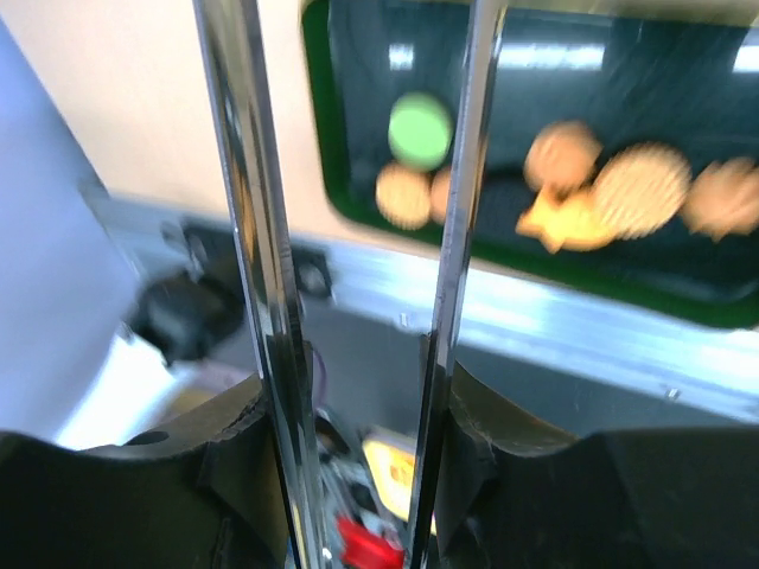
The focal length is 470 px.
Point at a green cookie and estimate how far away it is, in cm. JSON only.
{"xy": [420, 133], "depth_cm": 31.5}
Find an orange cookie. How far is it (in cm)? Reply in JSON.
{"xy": [401, 196], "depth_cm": 35.3}
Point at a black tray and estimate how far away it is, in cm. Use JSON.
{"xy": [642, 80], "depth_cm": 24.1}
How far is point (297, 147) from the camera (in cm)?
39.0
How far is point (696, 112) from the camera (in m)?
0.239
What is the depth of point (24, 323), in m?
0.606
